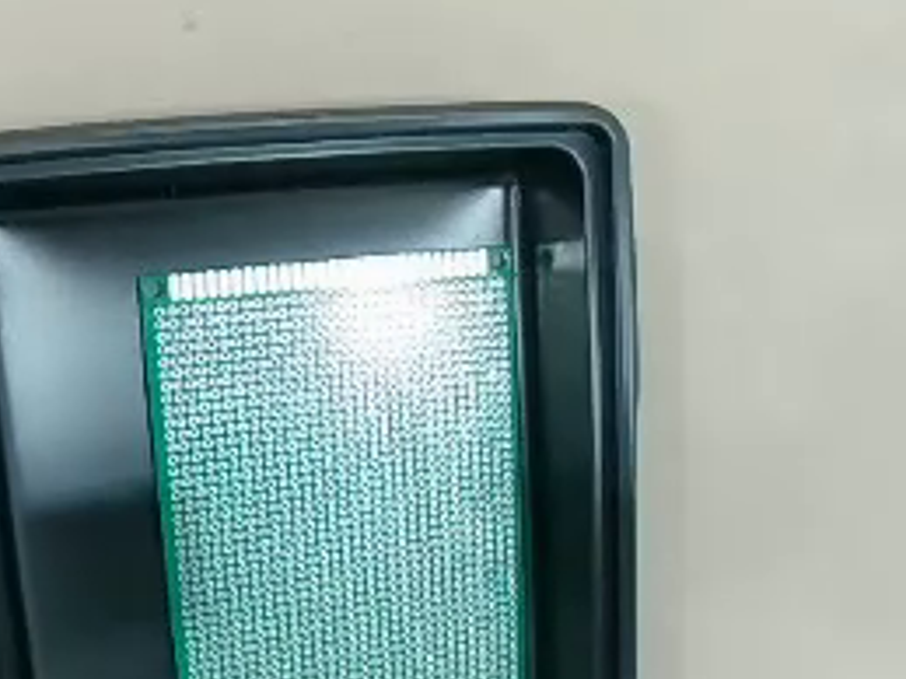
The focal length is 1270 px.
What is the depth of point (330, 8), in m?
0.25
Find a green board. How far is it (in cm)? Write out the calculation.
Location: (341, 526)
Endpoints: (167, 548), (522, 512)
Apparent size = sqrt((522 - 167)**2 + (548 - 512)**2) = 357 px
True size ~ 7.9 cm
Depth = focal length * true size / apparent size = 1270 * 7.9 / 357 = 28.1 cm
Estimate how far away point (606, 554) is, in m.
0.26
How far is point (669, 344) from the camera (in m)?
0.28
